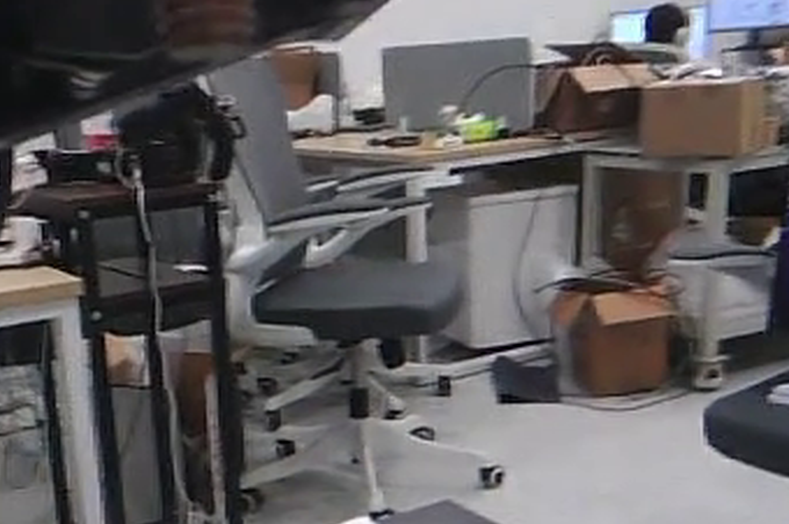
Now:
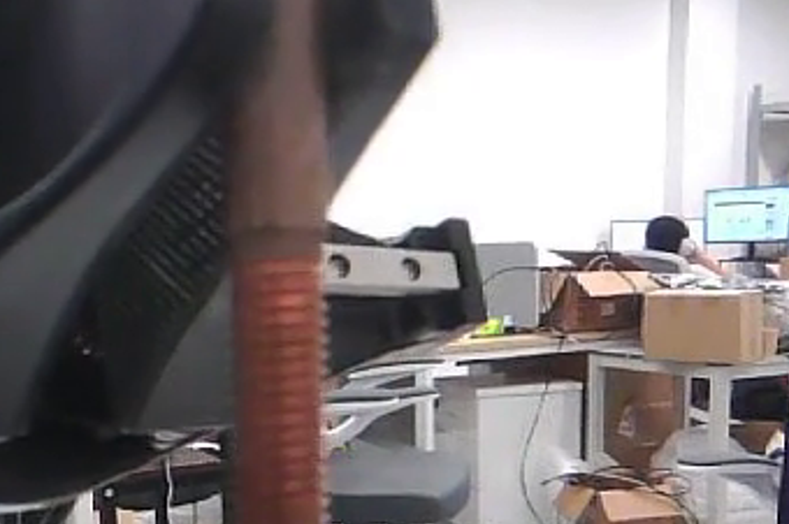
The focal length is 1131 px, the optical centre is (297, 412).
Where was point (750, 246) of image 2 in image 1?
[754, 34]
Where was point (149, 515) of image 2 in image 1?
[139, 341]
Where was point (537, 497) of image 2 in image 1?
[530, 305]
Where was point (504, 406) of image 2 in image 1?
[498, 214]
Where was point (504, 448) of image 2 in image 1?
[498, 258]
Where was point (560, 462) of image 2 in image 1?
[554, 269]
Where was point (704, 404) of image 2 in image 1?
[701, 202]
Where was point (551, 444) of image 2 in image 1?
[545, 250]
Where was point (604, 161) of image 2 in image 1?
out of view
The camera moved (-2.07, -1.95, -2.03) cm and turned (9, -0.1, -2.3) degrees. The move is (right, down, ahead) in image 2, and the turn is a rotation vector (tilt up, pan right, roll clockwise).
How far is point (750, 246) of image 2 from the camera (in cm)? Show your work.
Match in image 1: (754, 34)
Lens distortion: small
Without the rotation = (754, 34) rotated by (-9, 0.1, 2.3) degrees = (750, 241)
Shift in y = 241 − 246 = -5 px, too small to triangulate
Estimated depth ≈ 524.9 cm
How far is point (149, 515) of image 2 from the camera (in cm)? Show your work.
Match in image 1: (139, 341)
Lens distortion: small
Without the rotation = (139, 341) rotated by (-9, 0.1, 2.3) degrees = (140, 513)
Shift in x = 140 − 149 = -9 px, too small to triangulate
Estimated depth ≈ 263.0 cm
